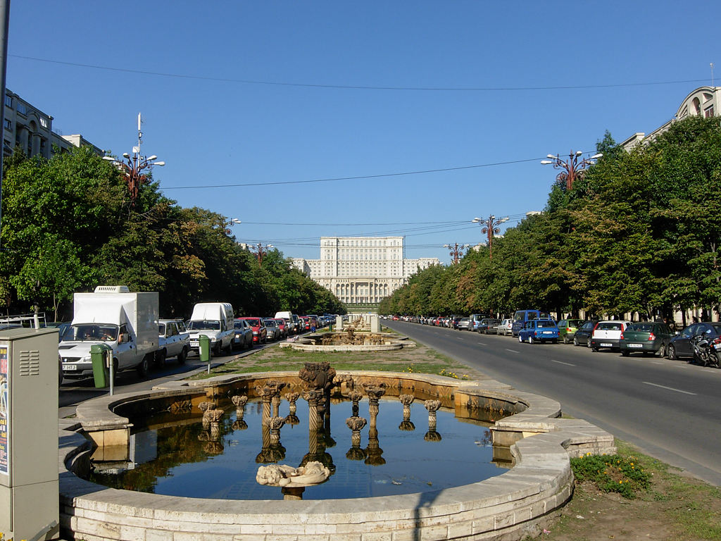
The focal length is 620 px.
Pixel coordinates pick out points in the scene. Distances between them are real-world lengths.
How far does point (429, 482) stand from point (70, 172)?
36767 mm

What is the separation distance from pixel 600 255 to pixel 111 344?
28519mm

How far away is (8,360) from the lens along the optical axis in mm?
4699

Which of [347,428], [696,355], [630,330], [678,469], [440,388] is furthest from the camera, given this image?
[630,330]

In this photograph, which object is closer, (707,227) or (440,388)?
(440,388)

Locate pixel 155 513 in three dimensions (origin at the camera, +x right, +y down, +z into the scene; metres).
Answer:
(-1.62, 1.92, 4.88)

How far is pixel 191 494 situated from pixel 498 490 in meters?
3.32

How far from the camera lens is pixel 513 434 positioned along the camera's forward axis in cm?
888

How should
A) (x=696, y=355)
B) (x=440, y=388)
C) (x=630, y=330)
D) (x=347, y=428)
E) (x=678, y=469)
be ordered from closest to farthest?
(x=678, y=469)
(x=347, y=428)
(x=440, y=388)
(x=696, y=355)
(x=630, y=330)

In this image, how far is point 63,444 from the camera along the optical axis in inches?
293

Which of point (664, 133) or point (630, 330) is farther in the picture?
point (664, 133)

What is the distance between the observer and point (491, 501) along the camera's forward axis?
516 centimetres

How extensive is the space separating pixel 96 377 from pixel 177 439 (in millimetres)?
3439

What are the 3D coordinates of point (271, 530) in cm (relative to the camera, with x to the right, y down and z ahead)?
(-68, 197, 470)

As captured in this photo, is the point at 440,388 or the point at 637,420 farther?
the point at 440,388

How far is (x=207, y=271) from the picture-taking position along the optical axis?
5028cm

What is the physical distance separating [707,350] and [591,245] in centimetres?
1476

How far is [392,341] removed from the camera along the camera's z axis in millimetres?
33406

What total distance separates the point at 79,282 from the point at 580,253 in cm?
3098

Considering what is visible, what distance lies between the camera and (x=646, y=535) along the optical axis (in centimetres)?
539

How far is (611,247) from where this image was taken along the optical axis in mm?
36094

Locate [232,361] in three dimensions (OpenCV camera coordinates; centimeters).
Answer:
(-448, 320, 2167)

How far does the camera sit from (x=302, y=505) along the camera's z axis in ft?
16.3
